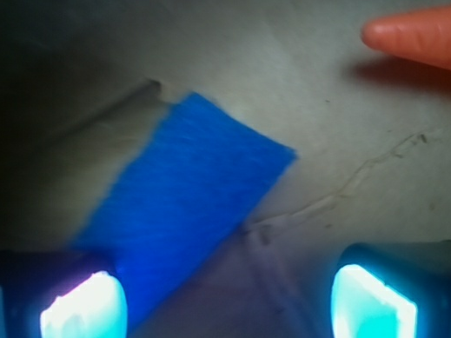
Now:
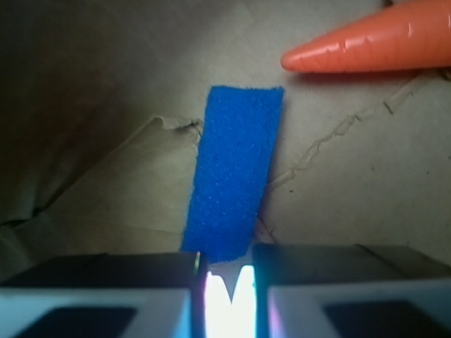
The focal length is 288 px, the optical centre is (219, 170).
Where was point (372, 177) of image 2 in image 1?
[430, 219]
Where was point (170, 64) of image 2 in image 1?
[180, 15]
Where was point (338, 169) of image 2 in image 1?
[392, 202]
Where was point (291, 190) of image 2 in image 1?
[327, 226]
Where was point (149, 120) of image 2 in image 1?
[133, 91]
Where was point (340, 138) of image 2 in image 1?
[399, 161]
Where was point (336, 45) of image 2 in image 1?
[448, 23]
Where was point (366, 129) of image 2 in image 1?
[430, 154]
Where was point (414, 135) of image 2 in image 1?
out of view
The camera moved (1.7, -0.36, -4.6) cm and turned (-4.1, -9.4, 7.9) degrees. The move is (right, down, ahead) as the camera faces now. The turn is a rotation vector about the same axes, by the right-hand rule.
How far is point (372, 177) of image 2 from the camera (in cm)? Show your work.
Same point in image 1: (430, 219)
Lens distortion: too large to triangulate
Depth by eye ≈ 12.3 cm
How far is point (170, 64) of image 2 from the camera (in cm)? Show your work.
Same point in image 1: (180, 15)
Lens distortion: small
With the camera's turn undone = (180, 15) rotated by (4.1, 9.4, -7.9) degrees = (204, -6)
Disparity in y = -6 − 64 = -70 px
Pixels from centre = -6 − 170 = -176 px
Depth = (focal length × move down − pixels from centre × move ahead) / disparity = (288 × (-0.36) − (-176) × (-4.6)) / (-70) = (-103.68 − 809.6) / (-70) = -913.28 / (-70) = 13.0 cm
